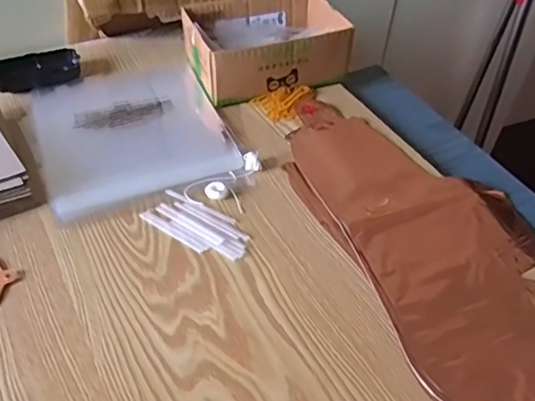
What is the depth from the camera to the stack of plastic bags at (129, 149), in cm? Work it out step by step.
Opposite edges: (40, 173), (220, 118)
Physical span parallel to the image plane ≈ 21.9 cm
Span in pixels = √((220 - 40)² + (173 - 118)²) = 188 px
Focal length ≈ 540 px
Distance = focal length · physical span / span in pixels = 540 · 21.9 / 188 = 62.9 cm
